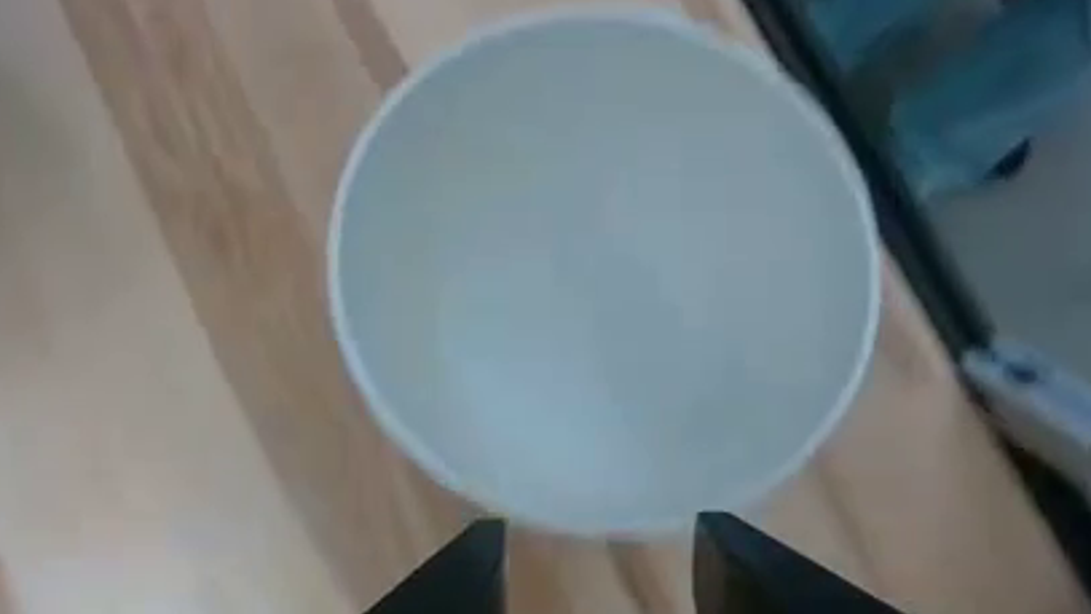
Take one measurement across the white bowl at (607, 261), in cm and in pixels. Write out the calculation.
True size ≈ 14.8 cm
Edges: (328, 273), (877, 273)
Size in pixels = 877 - 328 = 549 px
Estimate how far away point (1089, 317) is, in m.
1.236
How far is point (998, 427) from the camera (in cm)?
30.8
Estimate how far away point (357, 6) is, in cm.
32.0
